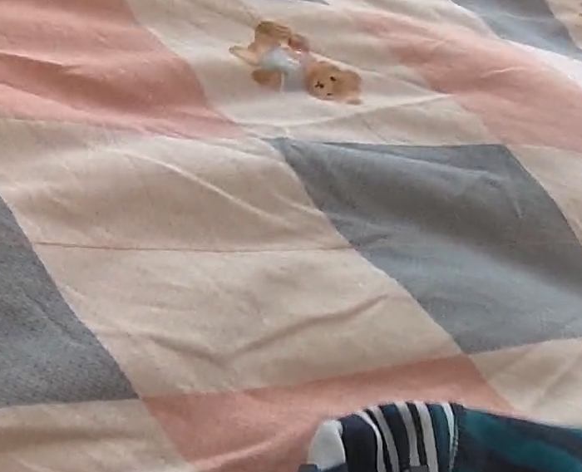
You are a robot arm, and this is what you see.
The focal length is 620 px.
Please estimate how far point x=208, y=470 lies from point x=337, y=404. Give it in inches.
Somewhere around 2.3 inches.
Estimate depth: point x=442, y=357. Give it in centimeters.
Roughly 25.3 centimeters.
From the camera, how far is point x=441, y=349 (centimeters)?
It's about 25.5 centimeters away.
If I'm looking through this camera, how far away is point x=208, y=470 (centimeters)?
Roughly 19.4 centimeters from the viewpoint.
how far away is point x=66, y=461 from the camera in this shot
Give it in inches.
Roughly 6.9 inches from the viewpoint.
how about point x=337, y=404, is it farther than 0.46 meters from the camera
No.
